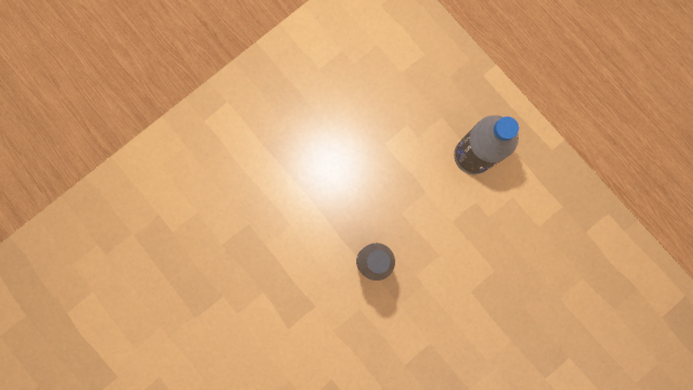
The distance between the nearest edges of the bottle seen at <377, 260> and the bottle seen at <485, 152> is 18.5 cm.
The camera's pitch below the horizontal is 83°.
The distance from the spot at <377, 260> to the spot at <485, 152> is 21.8 cm.
